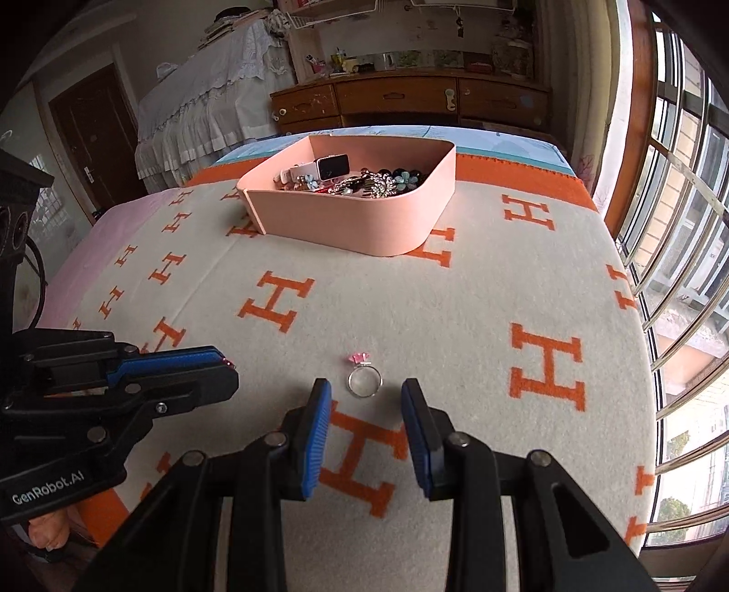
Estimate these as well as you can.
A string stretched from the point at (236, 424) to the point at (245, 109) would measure 144.9 centimetres.
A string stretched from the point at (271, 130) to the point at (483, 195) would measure 135.7 centimetres.
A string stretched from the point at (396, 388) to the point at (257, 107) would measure 148.3 centimetres.
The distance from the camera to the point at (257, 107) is 101.9 centimetres.
